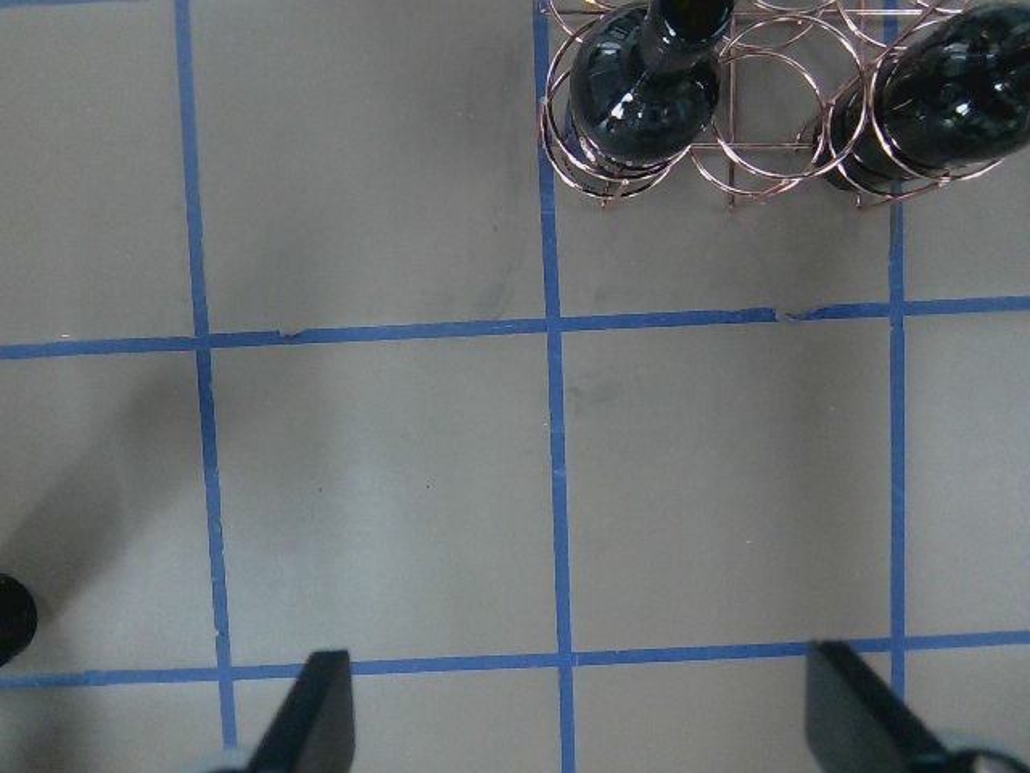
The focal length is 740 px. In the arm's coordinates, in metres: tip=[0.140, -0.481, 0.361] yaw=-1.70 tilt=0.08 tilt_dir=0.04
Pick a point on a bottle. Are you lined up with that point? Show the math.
Bottle: at (617, 97)
Where the gripper would land: (544, 460)
Error right in the picture ≈ 0.032 m
Error up in the picture ≈ 0.184 m
Picture right, in the arm's axes = (cos(yaw), sin(yaw)) = (cos(-1.70), sin(-1.70)) = (-0.129, -0.992)
Picture up, in the arm's axes = (-sin(yaw), cos(yaw)) = (0.992, -0.129)
Move = error right × picture right + error up × picture up = 0.032 × (-0.129, -0.992) + 0.184 × (0.992, -0.129) = (0.178, -0.055) m
New position = tip + move = (0.140, -0.481) + (0.178, -0.055) = (0.318, -0.536) m
Distance to move = √(0.178² + (-0.055)²) = 0.186 m
Lined up (within 0.02 m)? 0.186 ≥ 0.02, so no
